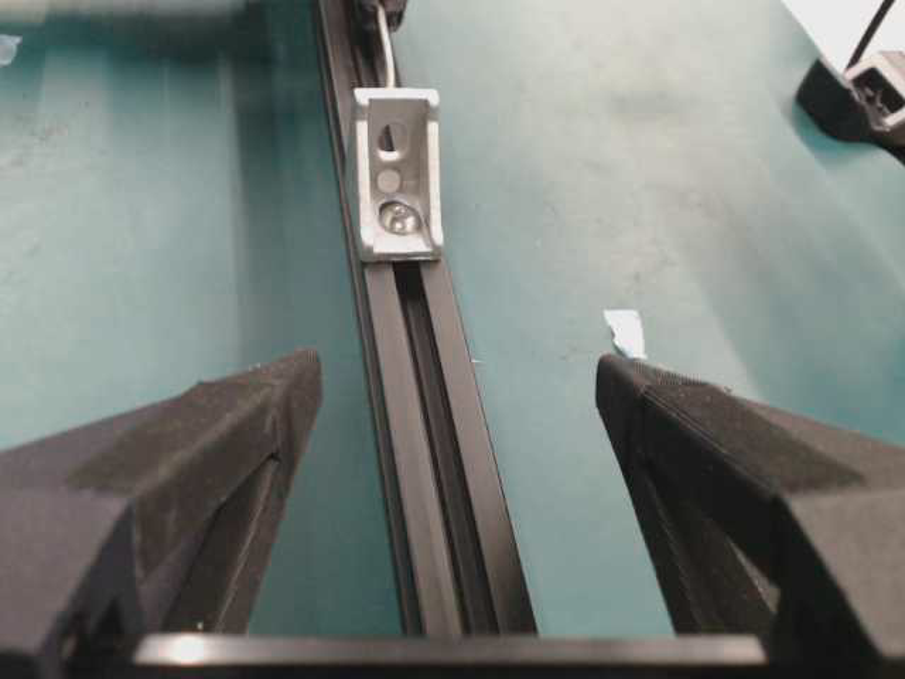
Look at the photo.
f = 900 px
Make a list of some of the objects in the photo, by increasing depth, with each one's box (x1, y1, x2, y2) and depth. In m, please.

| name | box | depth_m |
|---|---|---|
| black plastic part | [315, 0, 536, 637] | 0.157 |
| silver metal bracket | [348, 88, 443, 262] | 0.207 |
| white paper scrap | [604, 310, 648, 359] | 0.251 |
| black plastic part | [798, 59, 872, 143] | 0.331 |
| silver metal bracket | [844, 51, 905, 147] | 0.347 |

